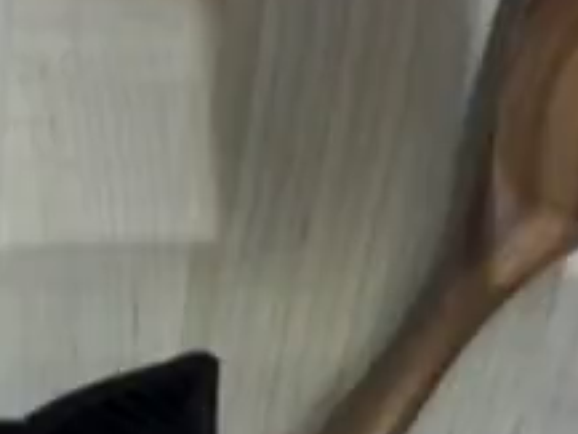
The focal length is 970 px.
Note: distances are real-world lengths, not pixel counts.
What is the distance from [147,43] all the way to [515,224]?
0.300 feet

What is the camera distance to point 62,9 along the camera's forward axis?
8.50 inches

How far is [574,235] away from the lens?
22.0cm

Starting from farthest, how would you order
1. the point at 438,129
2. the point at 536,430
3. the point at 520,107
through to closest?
the point at 536,430 > the point at 438,129 > the point at 520,107

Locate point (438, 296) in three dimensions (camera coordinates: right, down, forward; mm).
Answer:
(36, 20, 240)

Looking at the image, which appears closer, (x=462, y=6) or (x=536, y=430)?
(x=462, y=6)

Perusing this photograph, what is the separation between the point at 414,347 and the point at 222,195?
6.1 cm

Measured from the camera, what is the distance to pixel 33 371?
0.236 meters

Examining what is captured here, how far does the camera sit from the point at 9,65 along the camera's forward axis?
217 mm

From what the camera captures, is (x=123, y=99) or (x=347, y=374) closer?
(x=123, y=99)

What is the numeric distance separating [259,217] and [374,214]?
0.090ft

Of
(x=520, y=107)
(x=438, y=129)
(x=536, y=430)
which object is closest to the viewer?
(x=520, y=107)

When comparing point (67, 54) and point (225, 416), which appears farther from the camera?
point (225, 416)

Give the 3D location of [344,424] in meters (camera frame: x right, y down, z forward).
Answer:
(0.014, 0.053, 0.246)

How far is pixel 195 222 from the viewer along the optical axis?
231 millimetres

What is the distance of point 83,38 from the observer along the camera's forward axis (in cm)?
21.8

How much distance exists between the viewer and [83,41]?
8.58 inches

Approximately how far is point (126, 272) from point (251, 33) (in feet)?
0.207

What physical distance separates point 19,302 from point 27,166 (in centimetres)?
3.3

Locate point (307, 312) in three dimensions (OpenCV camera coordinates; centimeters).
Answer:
(0.4, 2.4, 24.0)

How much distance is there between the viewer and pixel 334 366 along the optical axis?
0.801 feet

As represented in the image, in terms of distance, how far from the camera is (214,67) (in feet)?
0.731

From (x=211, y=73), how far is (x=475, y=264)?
3.02 inches
